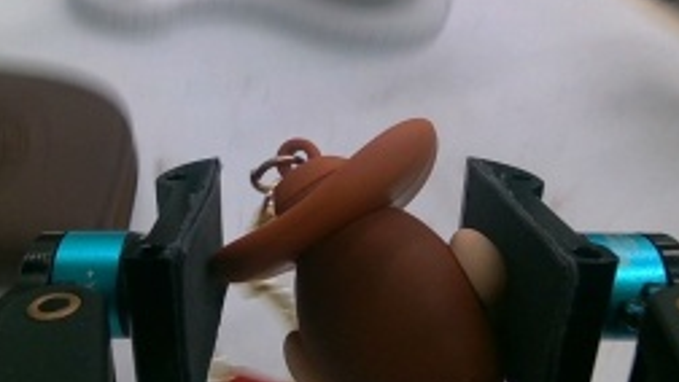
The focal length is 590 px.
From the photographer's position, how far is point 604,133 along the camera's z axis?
37.0cm

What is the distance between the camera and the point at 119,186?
0.185 m

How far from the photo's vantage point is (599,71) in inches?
17.14

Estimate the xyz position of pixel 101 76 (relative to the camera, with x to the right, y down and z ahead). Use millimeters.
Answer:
(-109, -52, 259)

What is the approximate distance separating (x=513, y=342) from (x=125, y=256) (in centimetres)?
5.8

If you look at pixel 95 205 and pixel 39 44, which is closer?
pixel 95 205

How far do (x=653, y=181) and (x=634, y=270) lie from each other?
29.6 centimetres

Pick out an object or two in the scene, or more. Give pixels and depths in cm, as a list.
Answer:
- cowboy figurine keychain [394,313]: 8.9 cm

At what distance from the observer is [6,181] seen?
0.554 feet

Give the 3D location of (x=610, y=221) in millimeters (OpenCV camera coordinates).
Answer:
(136, 16, 306)

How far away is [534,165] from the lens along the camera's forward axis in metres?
0.319

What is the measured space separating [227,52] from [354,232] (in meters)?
0.232

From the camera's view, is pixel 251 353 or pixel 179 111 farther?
pixel 179 111

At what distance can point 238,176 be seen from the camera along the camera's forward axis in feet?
0.797

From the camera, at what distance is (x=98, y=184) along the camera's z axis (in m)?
0.180

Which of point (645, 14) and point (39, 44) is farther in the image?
point (645, 14)

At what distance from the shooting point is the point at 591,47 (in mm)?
463

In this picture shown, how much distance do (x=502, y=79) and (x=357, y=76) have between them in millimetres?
107
